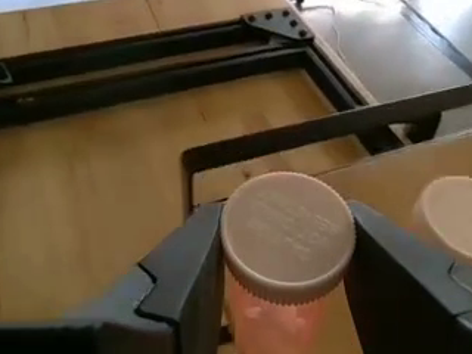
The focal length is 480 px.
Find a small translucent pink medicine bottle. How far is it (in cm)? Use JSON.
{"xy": [286, 220], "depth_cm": 9.4}
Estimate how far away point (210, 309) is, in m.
0.079
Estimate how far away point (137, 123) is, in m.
0.428
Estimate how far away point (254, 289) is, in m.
0.089
